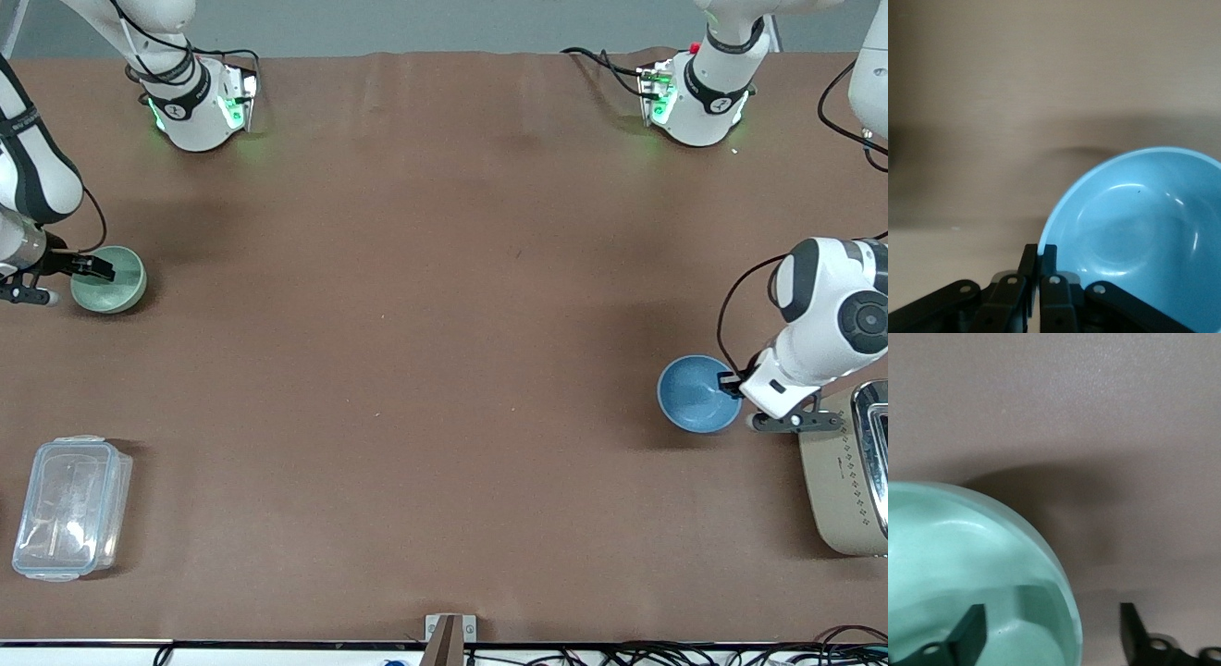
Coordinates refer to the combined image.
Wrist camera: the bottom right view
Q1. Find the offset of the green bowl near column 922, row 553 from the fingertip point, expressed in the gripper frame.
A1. 72mm to the left, then 36mm up, then 1mm back.

